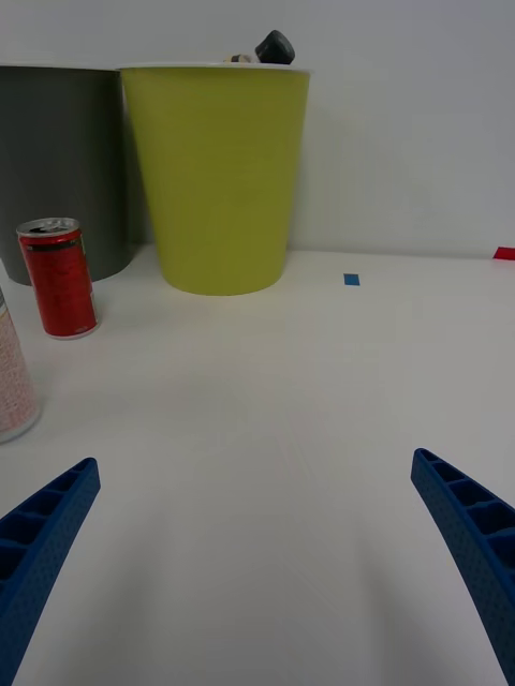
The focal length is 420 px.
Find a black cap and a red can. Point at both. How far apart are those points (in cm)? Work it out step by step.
Black cap: pixel (276, 46), depth ≈ 37.3 cm
Red can: pixel (56, 263), depth ≈ 36.9 cm
Difference across the image ≈ 27.5 cm
Depth difference = 37.3 − 36.9 = 0.4 cm
Distance = √(difference across the image² + depth difference²) = √(27.5² + 0.4²) = 27.5 cm
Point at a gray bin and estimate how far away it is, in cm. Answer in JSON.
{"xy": [54, 142], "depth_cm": 42.0}
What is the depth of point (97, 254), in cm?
51.4
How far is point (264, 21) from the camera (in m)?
0.493
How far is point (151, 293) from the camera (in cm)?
50.0
